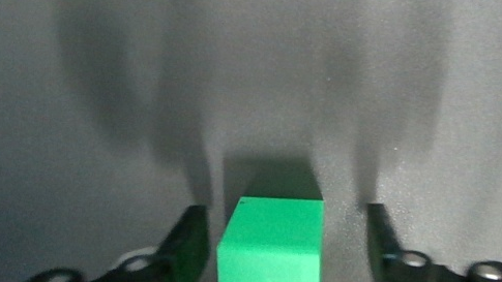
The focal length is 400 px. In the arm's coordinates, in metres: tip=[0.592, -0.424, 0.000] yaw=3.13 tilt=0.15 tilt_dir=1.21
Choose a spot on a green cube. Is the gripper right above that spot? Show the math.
Green cube: at (271, 262)
Where the gripper would land: (287, 240)
Gap right in the image: about 0.001 m
Gap up in the image: about 0.018 m, after correcting for the viewing angle (in raw pixels, the point is below the landing spot)
Image right, in the arm's axes = (cos(yaw), sin(yaw)) = (cos(3.13), sin(3.13)) = (-1.000, 0.012)
Image up, in the arm's axes = (-sin(yaw), cos(yaw)) = (-0.012, -1.000)
Move = gap right * image right + gap up * image up = 0.001 * (-1.000, 0.012) + 0.018 * (-0.012, -1.000) = (-0.001, -0.018) m
Target = tip + move = (0.592, -0.424) + (-0.001, -0.018) = (0.591, -0.442) m
Distance to move = sqrt((-0.001)^2 + (-0.018)^2) = 0.018 m
Lined up (within 0.02 m)? 0.018 < 0.02, so yes
